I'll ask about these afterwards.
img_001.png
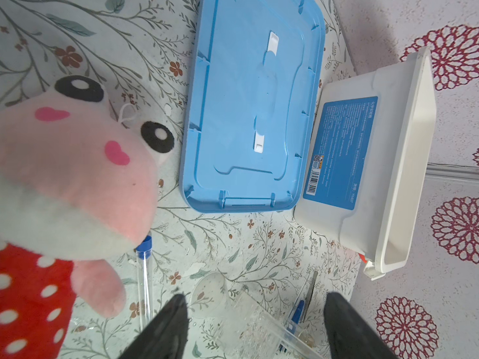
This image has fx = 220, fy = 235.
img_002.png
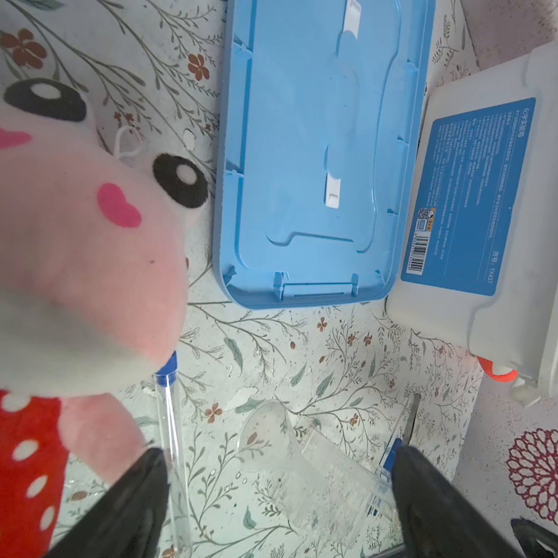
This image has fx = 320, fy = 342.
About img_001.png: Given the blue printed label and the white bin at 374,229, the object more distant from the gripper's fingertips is the blue printed label.
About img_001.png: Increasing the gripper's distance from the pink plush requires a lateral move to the right.
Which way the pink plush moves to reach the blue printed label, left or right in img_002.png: right.
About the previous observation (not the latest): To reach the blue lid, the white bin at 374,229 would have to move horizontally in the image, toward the left.
